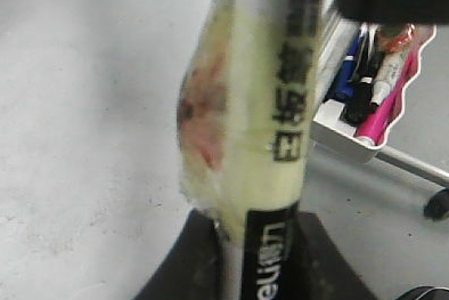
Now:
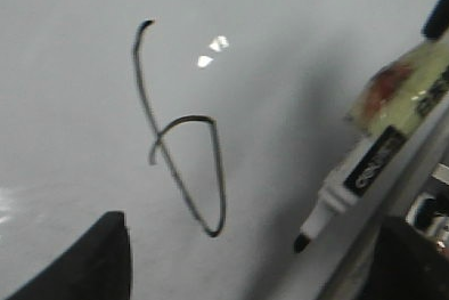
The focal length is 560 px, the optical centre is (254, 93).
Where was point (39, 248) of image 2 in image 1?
out of view
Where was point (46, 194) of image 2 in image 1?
out of view
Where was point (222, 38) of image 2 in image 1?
out of view
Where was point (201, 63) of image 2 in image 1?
out of view
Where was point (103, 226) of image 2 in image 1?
on the gripper
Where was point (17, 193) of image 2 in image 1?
out of view
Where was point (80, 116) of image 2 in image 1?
out of view
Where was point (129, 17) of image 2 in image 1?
out of view
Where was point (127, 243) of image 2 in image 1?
on the gripper
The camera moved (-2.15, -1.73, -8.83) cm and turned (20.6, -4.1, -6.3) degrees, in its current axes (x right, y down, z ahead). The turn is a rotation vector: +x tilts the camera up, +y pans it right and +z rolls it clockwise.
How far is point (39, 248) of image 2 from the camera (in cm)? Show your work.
In image 1: out of view, so can't triangulate
Depth by eye ≈ 19.3 cm
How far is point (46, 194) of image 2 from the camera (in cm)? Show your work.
In image 1: out of view, so can't triangulate
Depth by eye ≈ 19.8 cm
